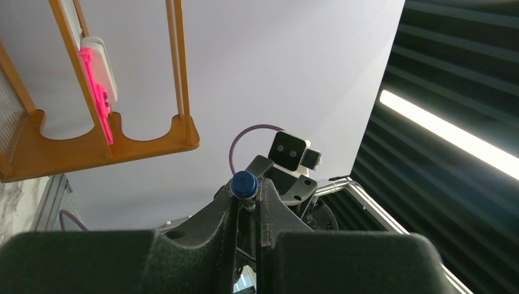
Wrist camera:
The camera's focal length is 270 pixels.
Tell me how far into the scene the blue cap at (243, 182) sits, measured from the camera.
Approximately 12 cm.
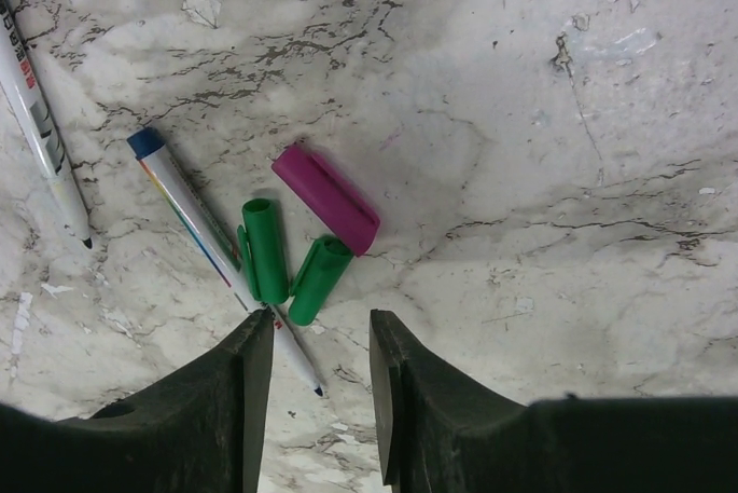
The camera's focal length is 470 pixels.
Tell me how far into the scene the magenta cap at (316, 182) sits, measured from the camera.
Approximately 15 cm.
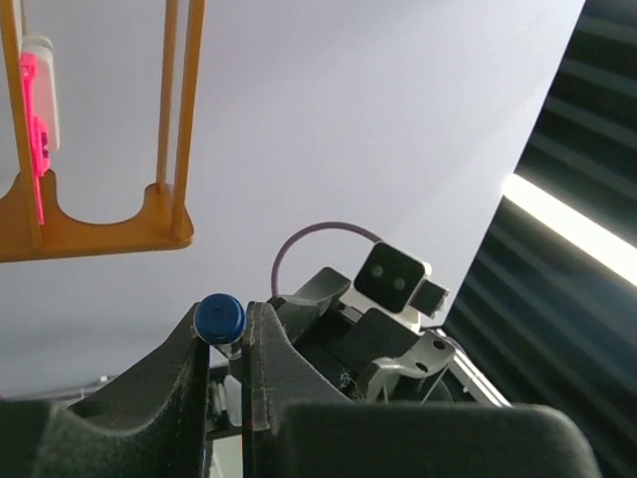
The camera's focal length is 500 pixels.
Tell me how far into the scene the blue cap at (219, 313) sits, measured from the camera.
Approximately 12 cm.
